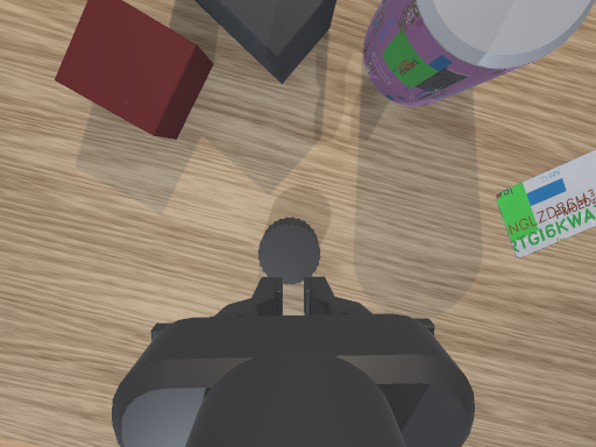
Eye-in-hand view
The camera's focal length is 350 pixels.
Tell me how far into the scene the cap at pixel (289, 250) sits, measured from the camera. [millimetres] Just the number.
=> 233
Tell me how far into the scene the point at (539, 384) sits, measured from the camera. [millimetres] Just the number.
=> 284
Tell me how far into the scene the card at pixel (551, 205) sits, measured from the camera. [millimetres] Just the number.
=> 256
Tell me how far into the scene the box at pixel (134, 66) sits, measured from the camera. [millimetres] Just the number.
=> 199
